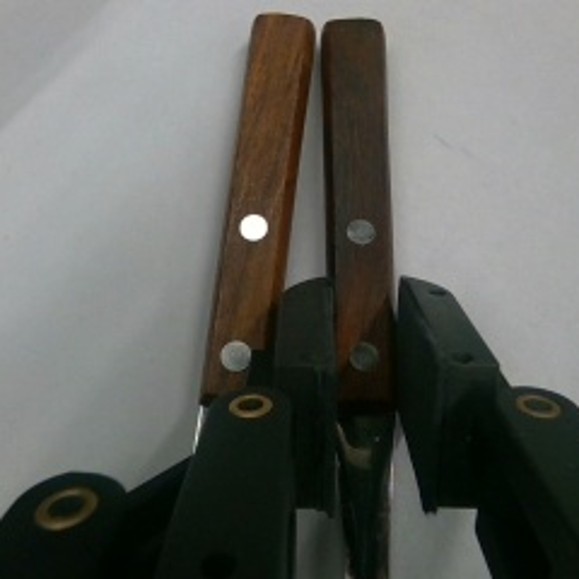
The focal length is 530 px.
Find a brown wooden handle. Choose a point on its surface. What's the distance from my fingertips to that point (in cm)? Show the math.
Where the fingertips would meet: at (360, 324), depth ≈ 11.4 cm
Brown wooden handle: at (276, 95), depth ≈ 12.4 cm
Forward = object depth - fingertip depth = 12.4 - 11.4 = 1.0 cm
Right of the fingertips ≈ -1.9 cm
Down from the fingertips ≈ -5.3 cm
Total distance = √(forward² + right² + down²) = √(1.0² + (-1.9)² + (-5.3)²) = 5.7 cm
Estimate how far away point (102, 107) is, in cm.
13.3
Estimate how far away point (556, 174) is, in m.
0.130
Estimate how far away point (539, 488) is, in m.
0.056
